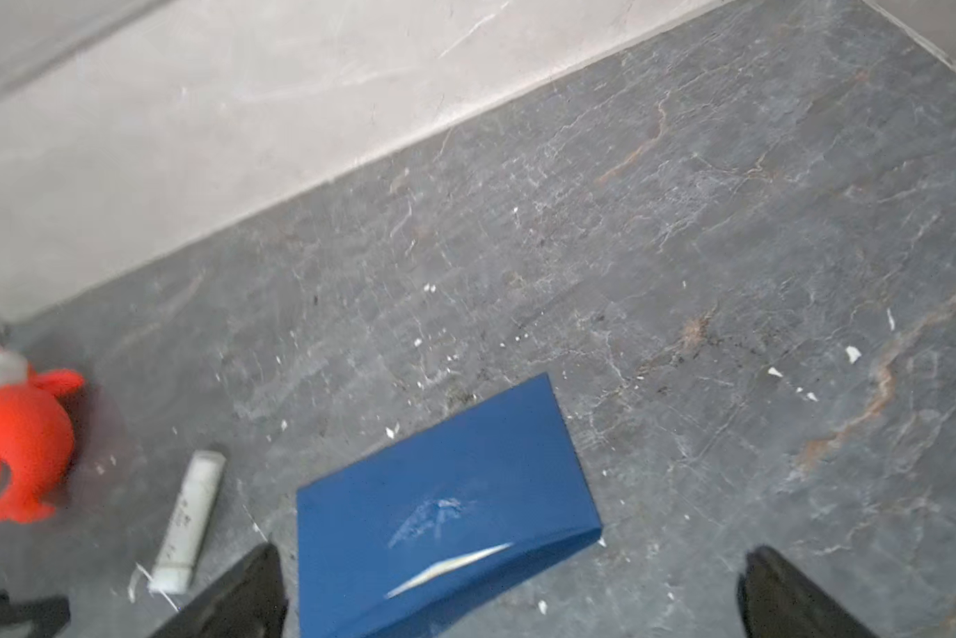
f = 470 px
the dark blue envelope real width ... 12 cm.
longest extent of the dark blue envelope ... 22 cm.
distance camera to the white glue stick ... 35 cm.
